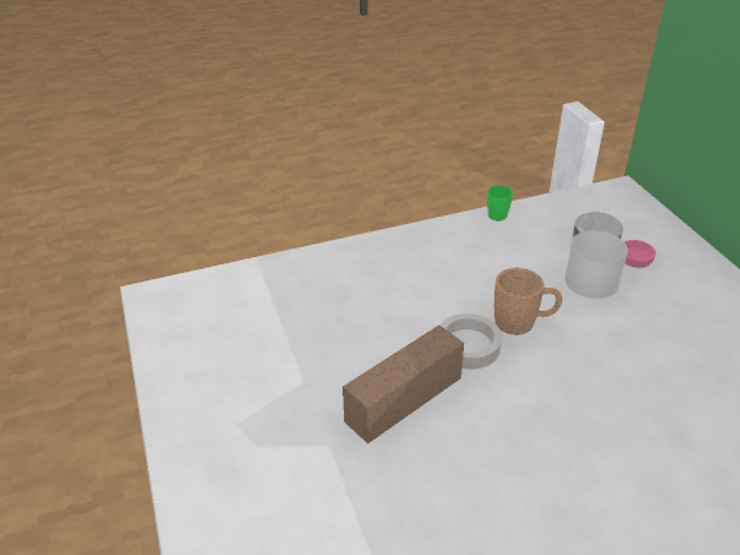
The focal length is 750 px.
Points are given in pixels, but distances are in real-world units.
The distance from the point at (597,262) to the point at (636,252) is 17.6 cm.
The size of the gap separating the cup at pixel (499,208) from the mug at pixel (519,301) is 24.3 cm.
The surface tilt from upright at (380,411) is 0°.
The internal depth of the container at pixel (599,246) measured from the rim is 7.3 cm.
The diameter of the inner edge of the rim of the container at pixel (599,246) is 8.5 cm.
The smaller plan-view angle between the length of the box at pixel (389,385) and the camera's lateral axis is 41°.
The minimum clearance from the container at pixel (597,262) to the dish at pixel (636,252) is 3.6 cm.
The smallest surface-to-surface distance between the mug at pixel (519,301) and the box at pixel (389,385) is 11.8 cm.
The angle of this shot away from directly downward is 51°.
